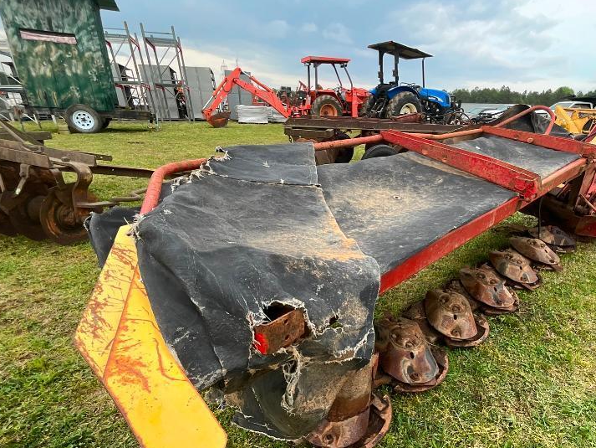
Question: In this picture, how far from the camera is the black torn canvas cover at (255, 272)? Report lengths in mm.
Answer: 1191 millimetres.

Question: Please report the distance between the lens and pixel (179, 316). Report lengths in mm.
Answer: 1135 millimetres.

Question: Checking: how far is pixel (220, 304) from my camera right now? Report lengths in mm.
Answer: 1126 millimetres.

